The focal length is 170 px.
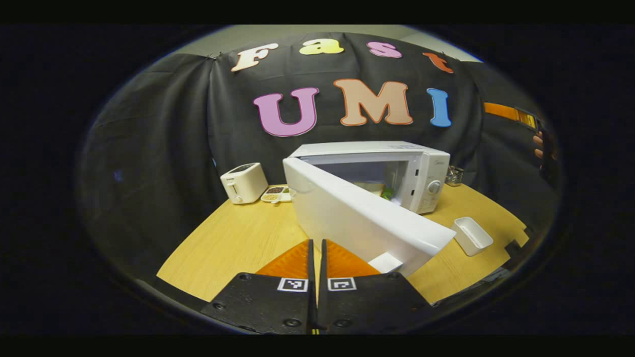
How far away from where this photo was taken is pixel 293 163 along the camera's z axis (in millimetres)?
322

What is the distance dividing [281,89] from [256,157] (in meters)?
0.394

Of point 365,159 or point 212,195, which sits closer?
point 365,159

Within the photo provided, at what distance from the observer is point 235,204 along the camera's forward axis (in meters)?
0.624

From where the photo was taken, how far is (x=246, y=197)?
1.958 feet

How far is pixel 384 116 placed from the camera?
0.636 metres

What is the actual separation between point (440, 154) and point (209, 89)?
1.039 meters

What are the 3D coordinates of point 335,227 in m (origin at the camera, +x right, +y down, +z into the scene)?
(0.025, 0.076, 0.211)

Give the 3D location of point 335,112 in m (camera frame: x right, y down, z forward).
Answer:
(0.080, -0.328, 0.646)

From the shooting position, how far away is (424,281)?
199 millimetres

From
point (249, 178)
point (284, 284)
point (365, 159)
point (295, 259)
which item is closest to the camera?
point (284, 284)

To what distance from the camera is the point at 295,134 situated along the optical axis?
27.87 inches

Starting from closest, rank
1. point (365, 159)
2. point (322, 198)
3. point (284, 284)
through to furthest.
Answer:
point (284, 284) < point (322, 198) < point (365, 159)

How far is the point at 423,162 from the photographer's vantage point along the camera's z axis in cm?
34.9

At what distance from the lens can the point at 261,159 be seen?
771 millimetres

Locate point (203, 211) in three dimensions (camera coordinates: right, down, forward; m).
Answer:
(-0.606, 0.193, 0.689)

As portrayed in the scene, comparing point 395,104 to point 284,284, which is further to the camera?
point 395,104

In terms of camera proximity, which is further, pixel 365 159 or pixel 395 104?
pixel 395 104

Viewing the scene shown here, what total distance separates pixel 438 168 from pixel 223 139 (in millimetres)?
907

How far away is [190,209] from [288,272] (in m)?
0.811

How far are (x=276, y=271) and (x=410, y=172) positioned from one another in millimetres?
424

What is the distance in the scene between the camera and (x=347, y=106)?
63.0cm

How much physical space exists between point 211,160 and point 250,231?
0.558 meters
